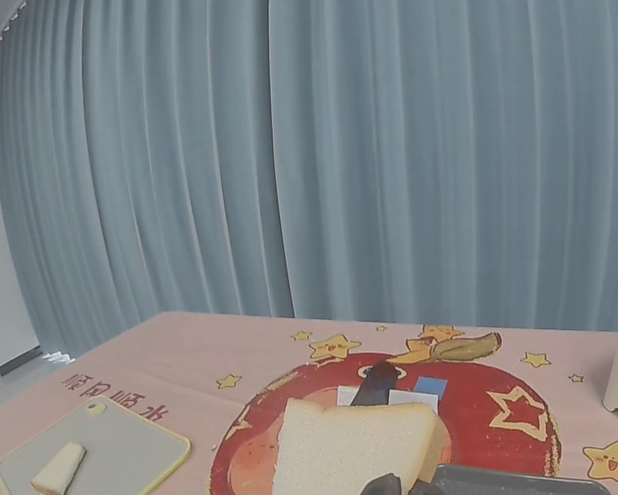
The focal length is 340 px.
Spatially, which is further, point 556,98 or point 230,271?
point 230,271

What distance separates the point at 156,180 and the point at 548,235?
1.55 metres

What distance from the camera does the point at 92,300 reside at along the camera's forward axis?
210.6 cm

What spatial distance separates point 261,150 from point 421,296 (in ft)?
2.43

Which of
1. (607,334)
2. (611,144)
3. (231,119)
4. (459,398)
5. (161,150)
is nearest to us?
(459,398)

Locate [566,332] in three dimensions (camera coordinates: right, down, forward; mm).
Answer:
(403, 125, 427)

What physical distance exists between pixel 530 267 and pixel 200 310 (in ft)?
4.55

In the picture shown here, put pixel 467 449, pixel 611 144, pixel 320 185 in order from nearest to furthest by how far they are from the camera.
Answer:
pixel 467 449
pixel 611 144
pixel 320 185

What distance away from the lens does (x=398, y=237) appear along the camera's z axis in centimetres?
105.8

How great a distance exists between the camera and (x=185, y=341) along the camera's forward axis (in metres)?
0.66

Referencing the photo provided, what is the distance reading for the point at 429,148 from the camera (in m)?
0.96

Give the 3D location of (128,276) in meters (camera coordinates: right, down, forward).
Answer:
(-0.980, 0.127, 1.828)

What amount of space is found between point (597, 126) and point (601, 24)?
298 mm

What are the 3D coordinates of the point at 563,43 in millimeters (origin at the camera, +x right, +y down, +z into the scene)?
(641, -604, 713)

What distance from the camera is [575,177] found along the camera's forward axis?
30.07 inches

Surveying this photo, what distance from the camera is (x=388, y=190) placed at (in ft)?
3.44

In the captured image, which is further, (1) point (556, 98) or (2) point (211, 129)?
(2) point (211, 129)

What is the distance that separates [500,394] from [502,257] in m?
0.69

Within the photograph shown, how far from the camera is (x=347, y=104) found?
1063 millimetres

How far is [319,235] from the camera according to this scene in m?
1.20

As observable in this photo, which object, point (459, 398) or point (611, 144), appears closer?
point (459, 398)

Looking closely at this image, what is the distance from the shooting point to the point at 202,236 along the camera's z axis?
1.48 meters

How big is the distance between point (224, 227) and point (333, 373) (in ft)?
3.30
